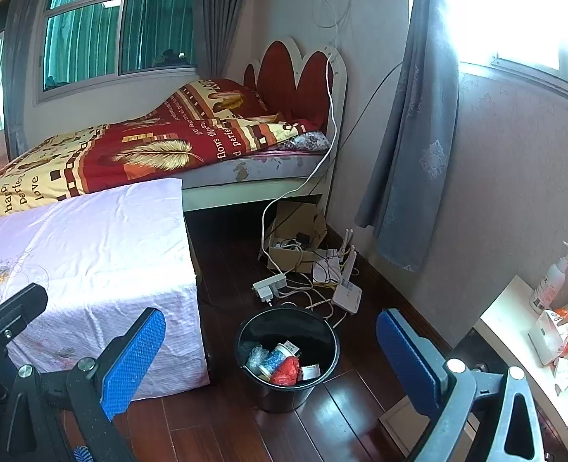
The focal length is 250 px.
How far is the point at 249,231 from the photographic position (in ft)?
4.517

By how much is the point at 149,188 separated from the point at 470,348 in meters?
0.945

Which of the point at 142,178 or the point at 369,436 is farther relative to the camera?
the point at 142,178

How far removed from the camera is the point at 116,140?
3.217 ft

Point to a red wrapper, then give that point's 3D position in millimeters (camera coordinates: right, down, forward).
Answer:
(286, 368), at (9, 321, 531)

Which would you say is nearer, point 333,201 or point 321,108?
point 321,108

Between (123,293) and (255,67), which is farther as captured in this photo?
(255,67)

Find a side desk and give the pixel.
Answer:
(524, 341)

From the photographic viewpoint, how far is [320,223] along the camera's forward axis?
1165 mm

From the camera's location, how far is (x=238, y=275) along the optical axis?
1.076m

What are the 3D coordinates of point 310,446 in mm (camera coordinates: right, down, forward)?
(82, 580, 503)

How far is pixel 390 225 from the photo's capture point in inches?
28.61

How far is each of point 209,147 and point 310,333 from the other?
0.731 m

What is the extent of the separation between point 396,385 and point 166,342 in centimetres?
72.0

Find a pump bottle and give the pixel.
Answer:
(552, 283)

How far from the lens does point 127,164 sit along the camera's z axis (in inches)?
29.52

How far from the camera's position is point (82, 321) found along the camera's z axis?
0.337 m

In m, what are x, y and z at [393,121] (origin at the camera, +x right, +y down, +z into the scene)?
(0.335, -0.331, 0.670)

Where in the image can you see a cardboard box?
[292,250]

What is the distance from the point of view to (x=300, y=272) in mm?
1106

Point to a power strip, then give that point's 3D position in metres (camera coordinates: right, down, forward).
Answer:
(269, 283), at (-0.054, 0.205, 0.971)

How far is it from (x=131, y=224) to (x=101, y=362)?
0.576m
